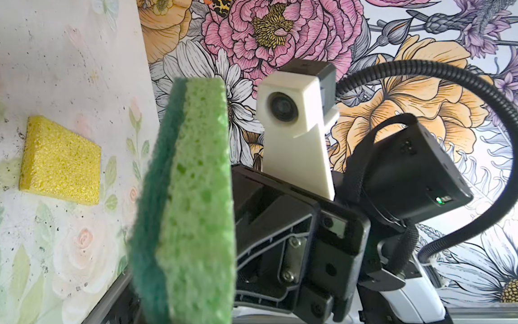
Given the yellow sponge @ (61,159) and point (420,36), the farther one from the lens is point (420,36).
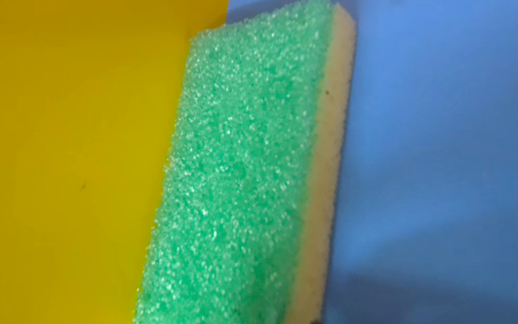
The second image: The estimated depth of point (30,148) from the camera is 109 mm.
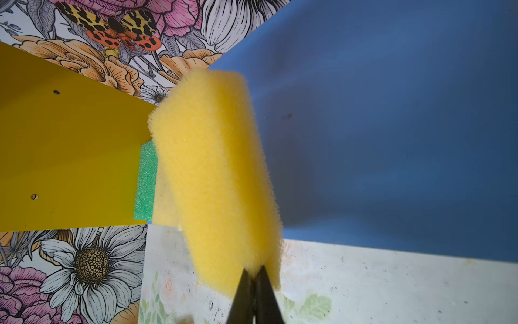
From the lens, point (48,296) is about 480 mm away.
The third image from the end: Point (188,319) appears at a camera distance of 64 mm.
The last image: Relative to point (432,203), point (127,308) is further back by 517 mm.
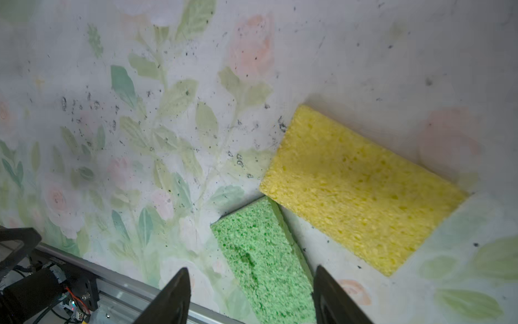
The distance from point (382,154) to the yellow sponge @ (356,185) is 26 mm.
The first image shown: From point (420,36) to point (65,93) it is 716 mm.
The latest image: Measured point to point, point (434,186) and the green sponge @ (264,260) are 137 mm apart.
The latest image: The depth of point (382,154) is 130 mm.
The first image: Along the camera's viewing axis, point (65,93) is 346 mm out.
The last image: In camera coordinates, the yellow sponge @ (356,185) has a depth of 138 mm.
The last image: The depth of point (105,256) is 282 mm.
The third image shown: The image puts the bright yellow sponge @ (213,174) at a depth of 91 mm.
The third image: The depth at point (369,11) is 122 mm.
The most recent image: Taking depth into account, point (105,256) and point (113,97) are 235 mm apart.
